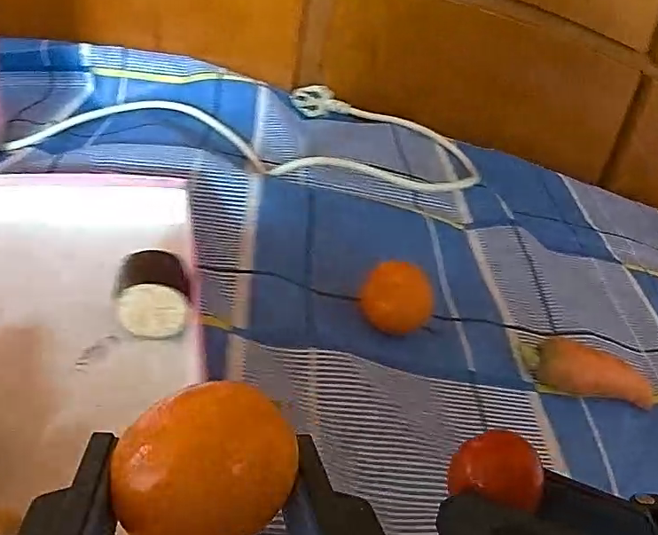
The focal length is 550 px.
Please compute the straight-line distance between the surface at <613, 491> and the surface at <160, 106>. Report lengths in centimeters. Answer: 44.0
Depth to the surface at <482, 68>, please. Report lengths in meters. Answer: 0.520
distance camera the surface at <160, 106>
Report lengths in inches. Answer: 17.4
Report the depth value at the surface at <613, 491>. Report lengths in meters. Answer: 0.247
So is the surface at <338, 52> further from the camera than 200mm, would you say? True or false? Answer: True
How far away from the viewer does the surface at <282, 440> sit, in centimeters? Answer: 10.3
